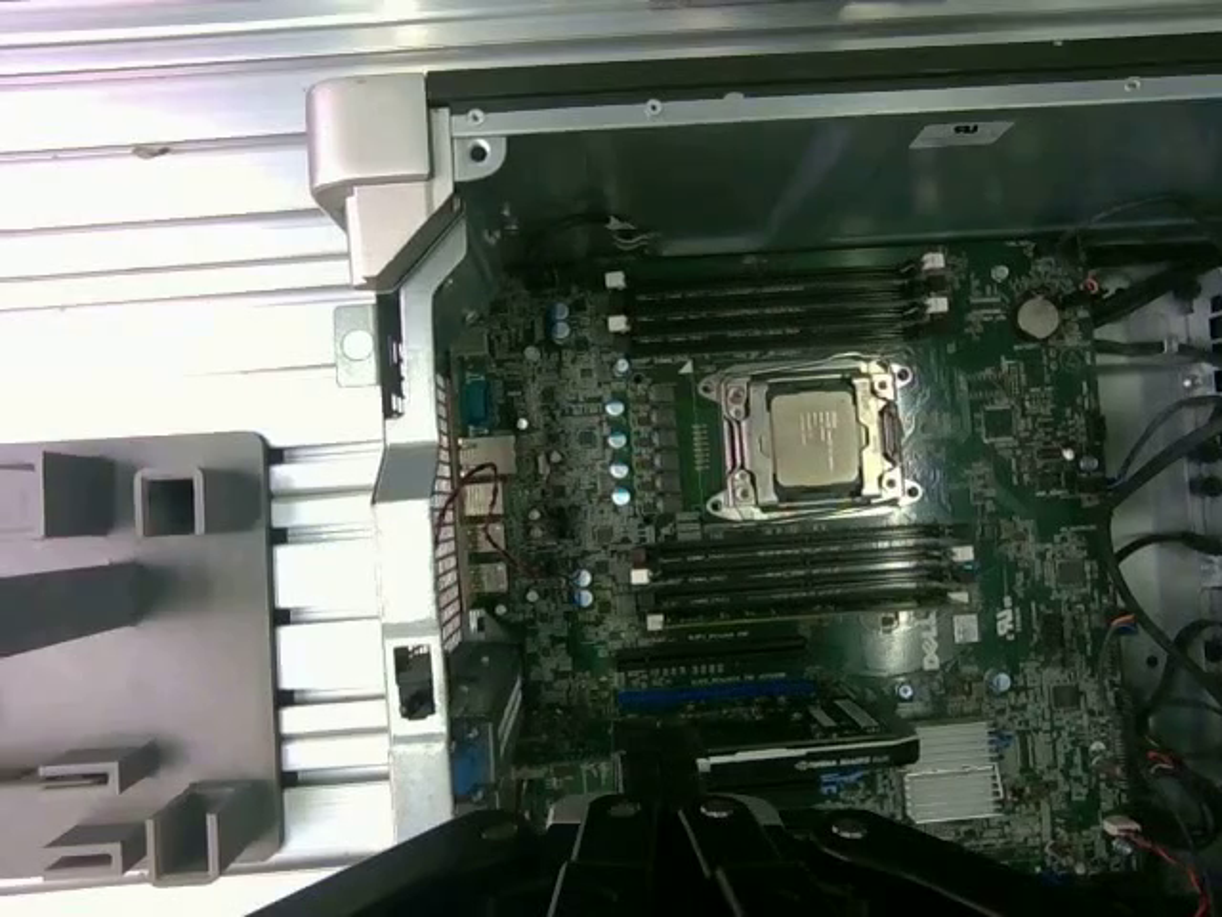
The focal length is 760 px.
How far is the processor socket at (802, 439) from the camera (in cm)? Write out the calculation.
Actual size ≈ 8.3 cm
Opposite edges: (724, 444), (899, 433)
Size in pixels = sqrt((899 - 724)^2 + (444 - 433)^2) = 175 px
Depth = focal length * actual size / size in pixels = 760 * 8.3 / 175 = 36.0 cm
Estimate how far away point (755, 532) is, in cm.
35.7
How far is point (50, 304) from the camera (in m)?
0.375
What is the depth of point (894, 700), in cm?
35.7
